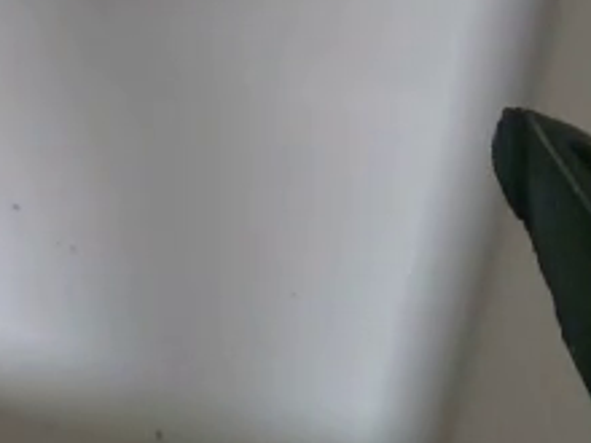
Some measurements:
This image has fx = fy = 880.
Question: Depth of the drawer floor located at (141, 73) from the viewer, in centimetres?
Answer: 31.9 cm

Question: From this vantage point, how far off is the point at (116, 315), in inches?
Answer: 13.3 in

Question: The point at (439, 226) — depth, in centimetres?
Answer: 34.7 cm

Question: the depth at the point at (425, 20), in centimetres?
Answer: 32.7 cm

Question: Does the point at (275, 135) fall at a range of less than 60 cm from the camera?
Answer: yes

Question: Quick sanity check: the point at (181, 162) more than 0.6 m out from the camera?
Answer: no

